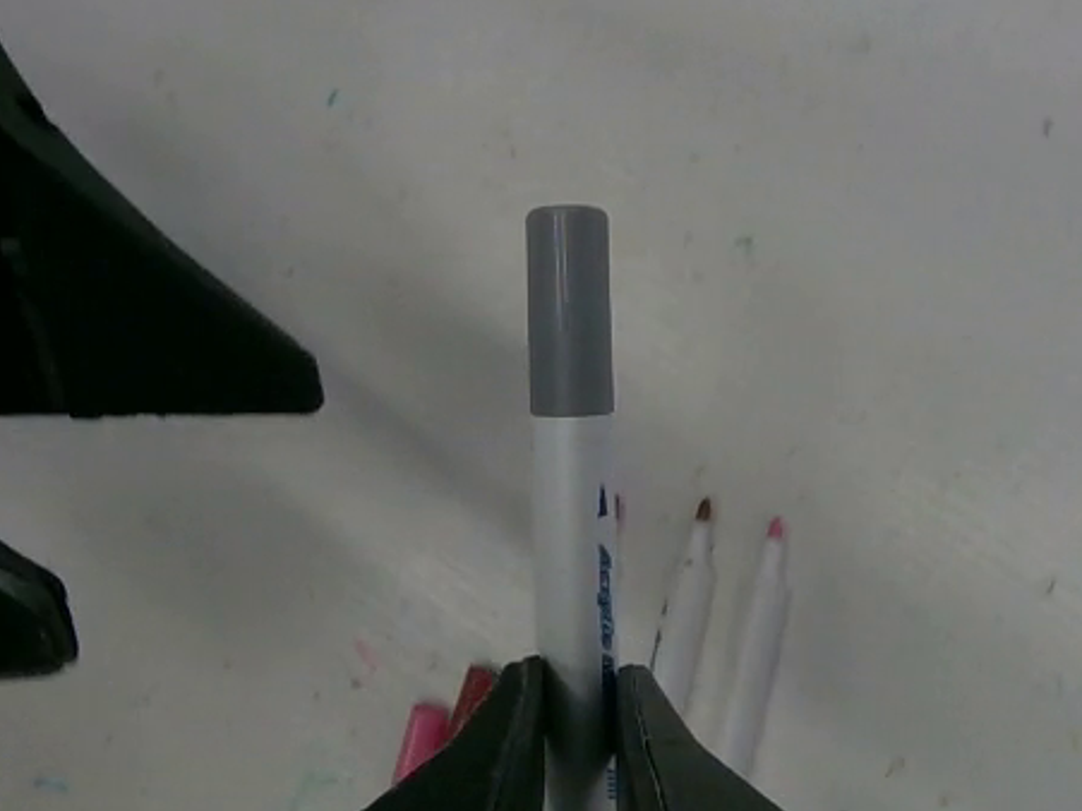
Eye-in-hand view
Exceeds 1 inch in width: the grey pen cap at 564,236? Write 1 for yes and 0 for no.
0
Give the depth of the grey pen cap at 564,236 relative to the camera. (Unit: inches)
About 5.2 inches from the camera.
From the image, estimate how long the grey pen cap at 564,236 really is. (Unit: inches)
It measures roughly 1.1 inches.
